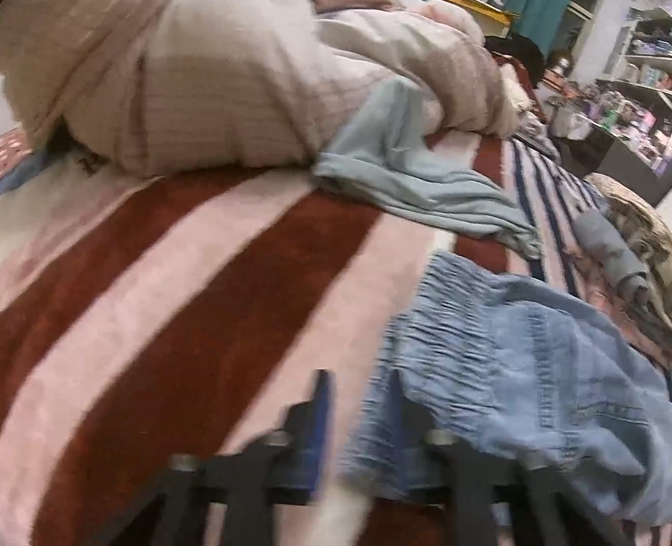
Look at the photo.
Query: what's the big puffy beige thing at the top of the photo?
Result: it looks like a bunched-up duvet or comforter.
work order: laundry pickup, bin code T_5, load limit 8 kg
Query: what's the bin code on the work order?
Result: T_5
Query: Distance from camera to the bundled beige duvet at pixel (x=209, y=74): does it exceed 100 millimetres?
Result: Yes.
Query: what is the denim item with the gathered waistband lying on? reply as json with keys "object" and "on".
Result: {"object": "denim item", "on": "striped blanket"}
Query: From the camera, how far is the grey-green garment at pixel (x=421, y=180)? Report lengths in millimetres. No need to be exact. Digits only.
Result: 349
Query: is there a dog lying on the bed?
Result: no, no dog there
